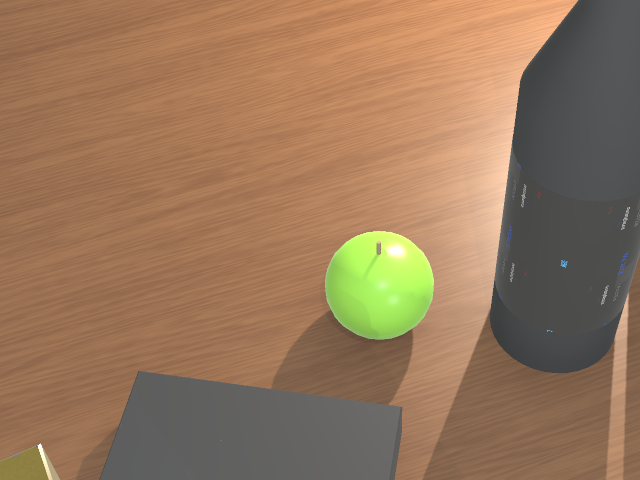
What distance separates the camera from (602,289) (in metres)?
0.531

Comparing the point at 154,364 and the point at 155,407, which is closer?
the point at 155,407

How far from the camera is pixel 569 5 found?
81.6 centimetres

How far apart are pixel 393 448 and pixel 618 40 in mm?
239

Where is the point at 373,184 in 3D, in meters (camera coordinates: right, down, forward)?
(0.037, -0.039, 0.697)

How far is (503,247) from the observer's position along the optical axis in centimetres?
55.2

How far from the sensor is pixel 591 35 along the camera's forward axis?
0.432 metres

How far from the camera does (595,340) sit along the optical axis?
1.872ft

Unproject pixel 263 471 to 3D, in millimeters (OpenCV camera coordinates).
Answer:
(-30, 122, 526)

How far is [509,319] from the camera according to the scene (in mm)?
578

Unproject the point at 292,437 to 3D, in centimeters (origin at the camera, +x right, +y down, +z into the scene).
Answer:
(-1.5, 10.6, 53.9)

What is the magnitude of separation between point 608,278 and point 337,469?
0.571ft

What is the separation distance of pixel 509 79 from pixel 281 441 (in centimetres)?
36.1

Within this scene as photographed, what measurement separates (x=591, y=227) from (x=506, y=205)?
0.055m

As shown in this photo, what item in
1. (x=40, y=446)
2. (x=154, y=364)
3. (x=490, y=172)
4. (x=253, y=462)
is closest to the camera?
(x=40, y=446)

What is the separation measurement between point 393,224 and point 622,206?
215 millimetres

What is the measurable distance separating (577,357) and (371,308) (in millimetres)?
123

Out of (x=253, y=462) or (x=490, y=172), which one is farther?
(x=490, y=172)

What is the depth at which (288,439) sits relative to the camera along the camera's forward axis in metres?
0.538

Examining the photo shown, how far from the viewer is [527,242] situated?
0.521m

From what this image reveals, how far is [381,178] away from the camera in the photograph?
2.299 feet

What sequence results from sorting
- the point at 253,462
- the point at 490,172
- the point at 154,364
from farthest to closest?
the point at 490,172 → the point at 154,364 → the point at 253,462
